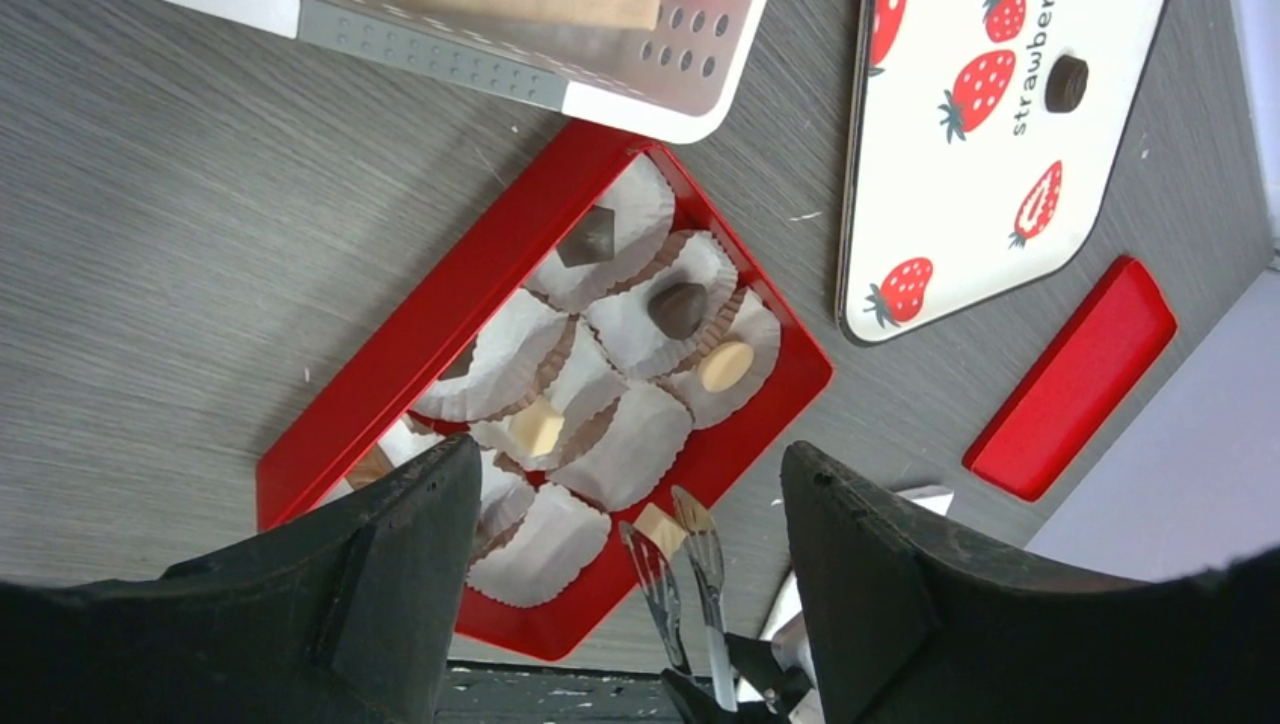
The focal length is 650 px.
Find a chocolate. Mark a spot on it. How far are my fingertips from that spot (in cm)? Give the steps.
Where the fingertips would meet: at (628, 444), depth ≈ 14.9 cm
Chocolate: at (678, 305), depth ≈ 36.0 cm
Forward = object depth − fingertip depth = 36.0 − 14.9 = 21.1 cm
Right of the fingertips ≈ 2.4 cm
Down from the fingertips ≈ -5.1 cm
Distance = √(forward² + right² + down²) = √(21.1² + 2.4² + (-5.1)²) = 21.8 cm
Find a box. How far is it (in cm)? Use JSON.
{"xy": [535, 211], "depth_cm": 27.7}
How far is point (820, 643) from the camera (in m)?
0.115
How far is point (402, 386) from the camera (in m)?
0.269
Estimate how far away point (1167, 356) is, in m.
0.763
